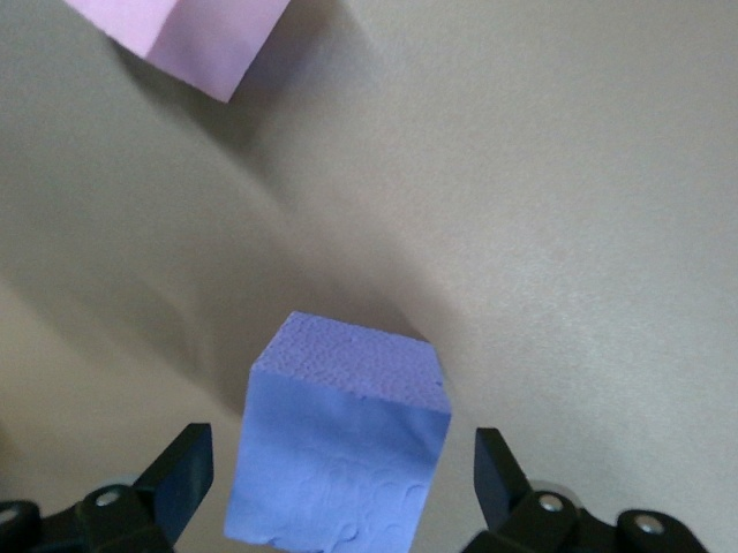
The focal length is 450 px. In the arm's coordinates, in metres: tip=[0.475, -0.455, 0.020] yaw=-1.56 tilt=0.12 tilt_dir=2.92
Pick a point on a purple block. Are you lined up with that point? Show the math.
Purple block: at (347, 419)
Where the gripper would land: (344, 450)
Error right in the picture ≈ 0.005 m
Error up in the picture ≈ 0.032 m
Picture right, in the arm's axes = (cos(yaw), sin(yaw)) = (cos(-1.56), sin(-1.56)) = (0.011, -1.000)
Picture up, in the arm's axes = (-sin(yaw), cos(yaw)) = (1.000, 0.011)
Move = error right × picture right + error up × picture up = 0.005 × (0.011, -1.000) + 0.032 × (1.000, 0.011) = (0.032, -0.005) m
Goal = tip + move = (0.475, -0.455) + (0.032, -0.005) = (0.507, -0.460) m
Distance to move = √(0.032² + (-0.005)²) = 0.032 m
Lined up (within 0.02 m)? 0.032 ≥ 0.02, so no
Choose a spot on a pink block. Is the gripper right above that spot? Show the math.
Pink block: at (205, 43)
Where the gripper would land: (344, 450)
Error right in the picture ≈ -0.034 m
Error up in the picture ≈ 0.135 m
Picture right, in the arm's axes = (cos(yaw), sin(yaw)) = (cos(-1.56), sin(-1.56)) = (0.011, -1.000)
Picture up, in the arm's axes = (-sin(yaw), cos(yaw)) = (1.000, 0.011)
Move = error right × picture right + error up × picture up = -0.034 × (0.011, -1.000) + 0.135 × (1.000, 0.011) = (0.135, 0.035) m
Goal = tip + move = (0.475, -0.455) + (0.135, 0.035) = (0.610, -0.420) m
Distance to move = √(0.135² + 0.035²) = 0.139 m
Lined up (within 0.02 m)? 0.139 ≥ 0.02, so no
